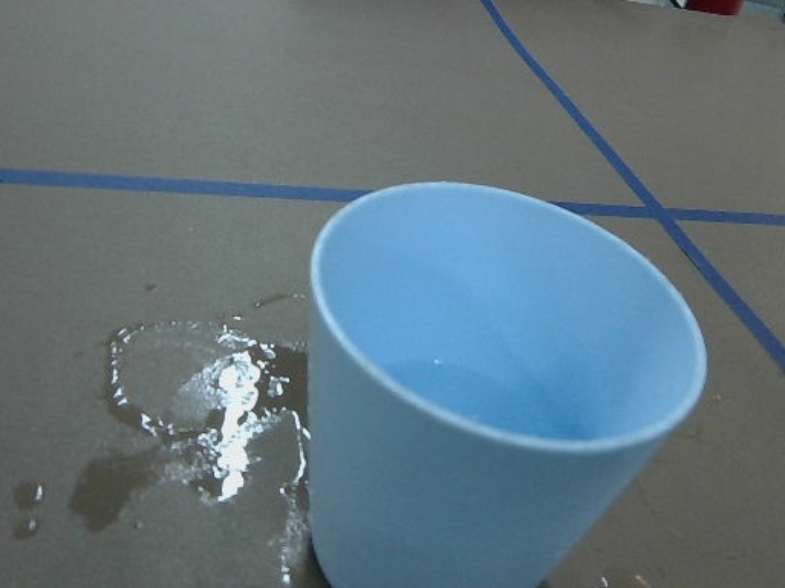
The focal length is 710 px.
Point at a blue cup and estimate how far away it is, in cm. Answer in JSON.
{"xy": [505, 357], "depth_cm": 18.3}
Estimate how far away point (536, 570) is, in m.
0.14
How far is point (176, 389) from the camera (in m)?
0.21
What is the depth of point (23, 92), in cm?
32.9
